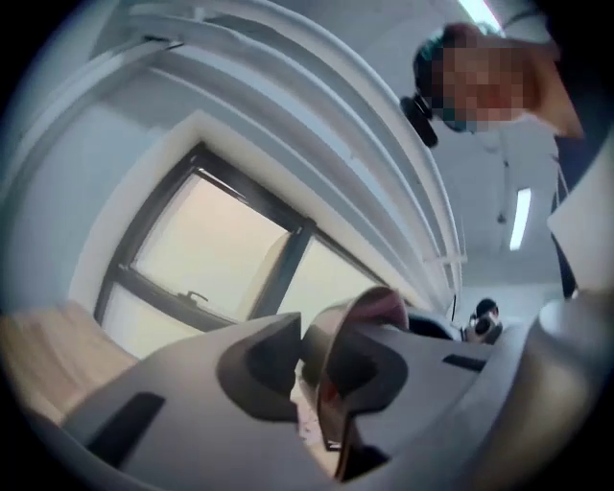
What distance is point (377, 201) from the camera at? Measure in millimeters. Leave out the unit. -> 919
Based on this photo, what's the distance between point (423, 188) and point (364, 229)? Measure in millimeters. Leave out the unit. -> 467
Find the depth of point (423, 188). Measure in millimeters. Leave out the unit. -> 704
